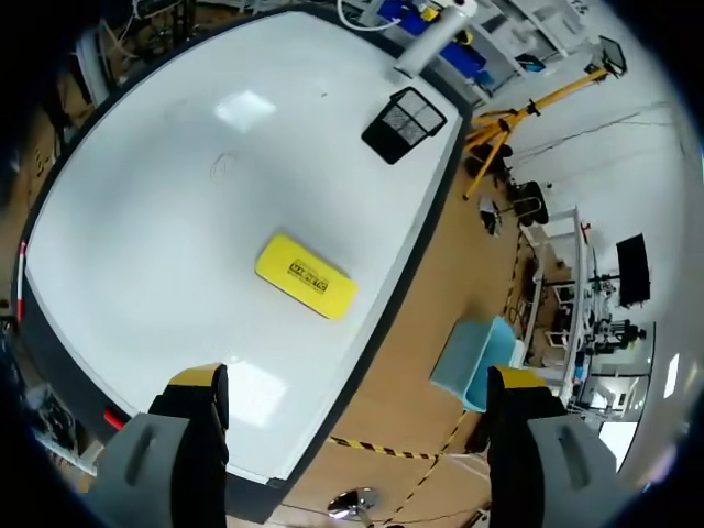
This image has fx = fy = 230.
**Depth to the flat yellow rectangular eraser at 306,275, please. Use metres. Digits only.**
0.239

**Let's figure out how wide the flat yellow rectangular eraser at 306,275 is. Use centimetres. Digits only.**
5.1

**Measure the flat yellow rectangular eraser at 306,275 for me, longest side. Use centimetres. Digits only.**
11.1

